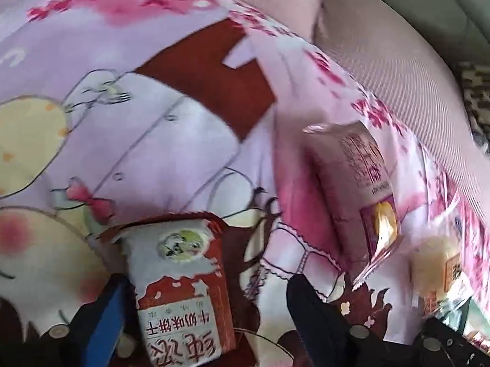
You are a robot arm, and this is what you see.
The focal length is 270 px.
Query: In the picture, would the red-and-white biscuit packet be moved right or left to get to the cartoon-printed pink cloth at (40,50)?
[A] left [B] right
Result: A
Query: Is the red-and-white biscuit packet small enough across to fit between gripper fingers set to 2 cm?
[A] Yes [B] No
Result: B
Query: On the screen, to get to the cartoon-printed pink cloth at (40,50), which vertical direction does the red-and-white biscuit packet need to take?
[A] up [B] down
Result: A
